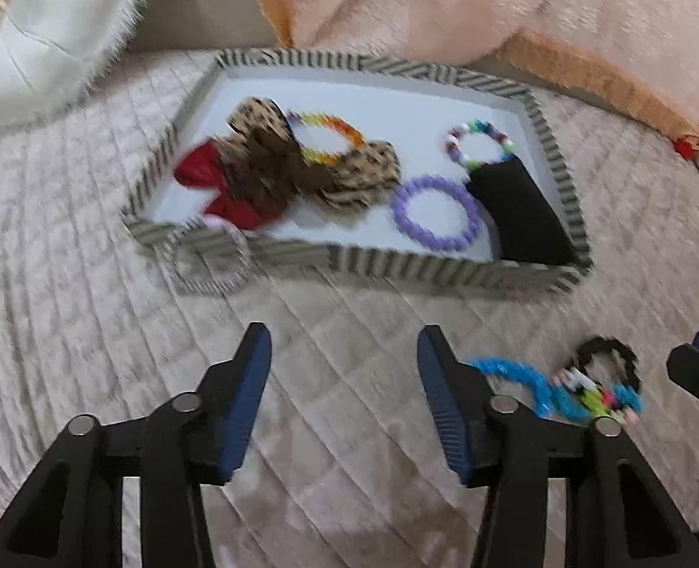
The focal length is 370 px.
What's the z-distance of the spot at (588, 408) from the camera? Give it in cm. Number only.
19.0
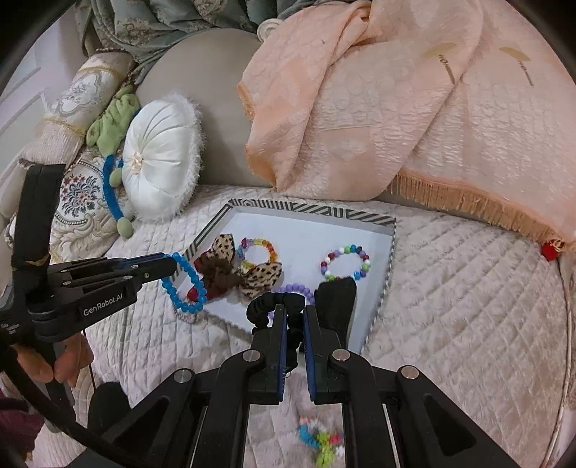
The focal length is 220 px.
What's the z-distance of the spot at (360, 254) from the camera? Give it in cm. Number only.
31.3
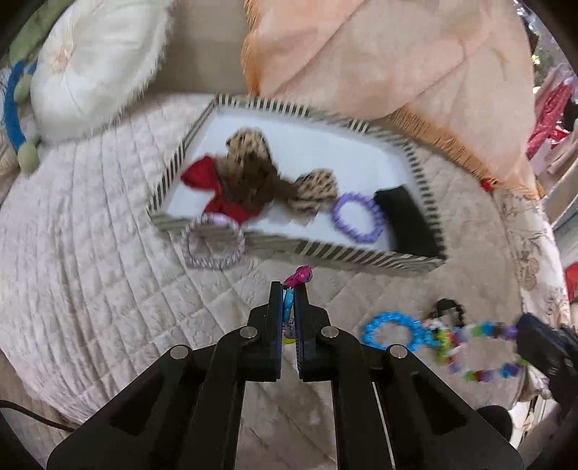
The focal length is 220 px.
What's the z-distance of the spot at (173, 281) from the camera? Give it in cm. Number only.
18.6
